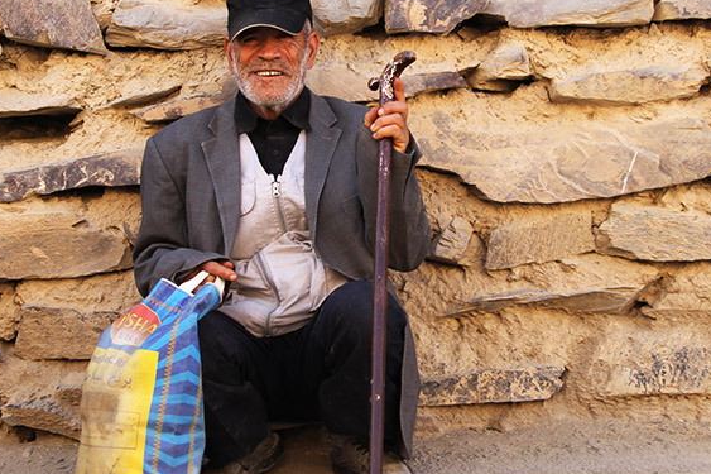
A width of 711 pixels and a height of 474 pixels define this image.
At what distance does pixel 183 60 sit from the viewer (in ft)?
10.4

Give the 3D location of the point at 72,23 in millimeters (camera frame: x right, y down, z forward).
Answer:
(-838, -636, 3136)

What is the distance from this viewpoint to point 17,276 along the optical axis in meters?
3.11

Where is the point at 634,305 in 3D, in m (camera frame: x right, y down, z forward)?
(0.84, 0.21, 3.04)

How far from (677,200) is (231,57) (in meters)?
1.36

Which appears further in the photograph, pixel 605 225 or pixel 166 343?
pixel 605 225

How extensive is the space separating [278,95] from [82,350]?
982 mm

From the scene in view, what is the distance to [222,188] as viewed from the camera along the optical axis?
277cm

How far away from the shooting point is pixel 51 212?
310 centimetres

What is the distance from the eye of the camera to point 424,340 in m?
3.09

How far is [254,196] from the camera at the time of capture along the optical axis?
2.80 metres

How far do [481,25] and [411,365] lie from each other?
1.11 meters

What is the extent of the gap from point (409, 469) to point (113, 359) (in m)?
0.83

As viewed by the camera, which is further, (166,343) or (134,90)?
(134,90)

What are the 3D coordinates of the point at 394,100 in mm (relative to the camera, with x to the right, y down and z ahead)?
(100, -345, 2594)

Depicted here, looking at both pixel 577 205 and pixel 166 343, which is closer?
pixel 166 343

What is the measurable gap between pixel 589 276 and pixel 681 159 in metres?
0.44

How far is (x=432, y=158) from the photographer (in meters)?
3.04

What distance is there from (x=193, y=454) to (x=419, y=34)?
55.2 inches

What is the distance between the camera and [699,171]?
2.93 meters

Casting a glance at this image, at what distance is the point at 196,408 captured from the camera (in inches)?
98.9
